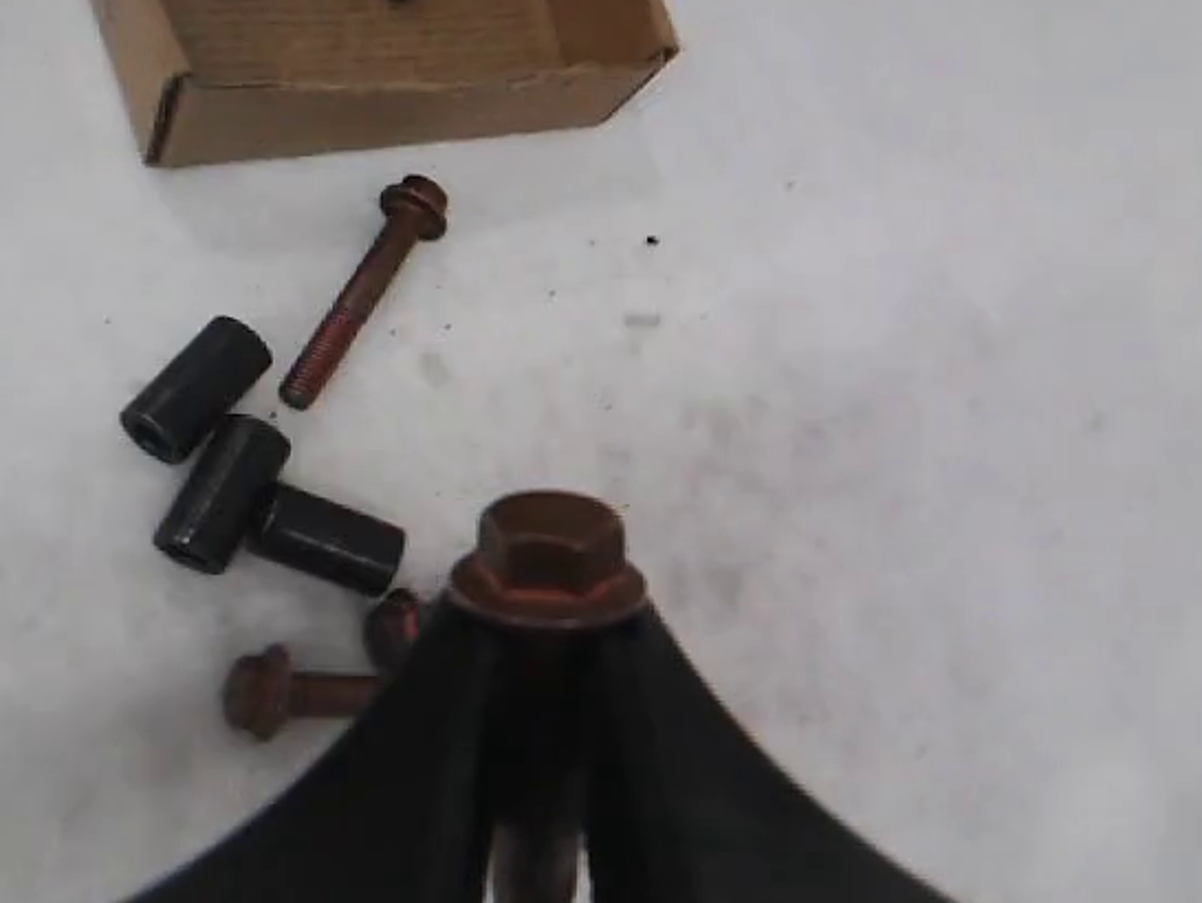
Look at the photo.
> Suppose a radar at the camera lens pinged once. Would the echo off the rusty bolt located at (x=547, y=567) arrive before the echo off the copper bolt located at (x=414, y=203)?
yes
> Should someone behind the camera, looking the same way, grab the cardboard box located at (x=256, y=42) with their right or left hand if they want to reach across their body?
right
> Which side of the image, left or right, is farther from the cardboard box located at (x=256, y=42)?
right
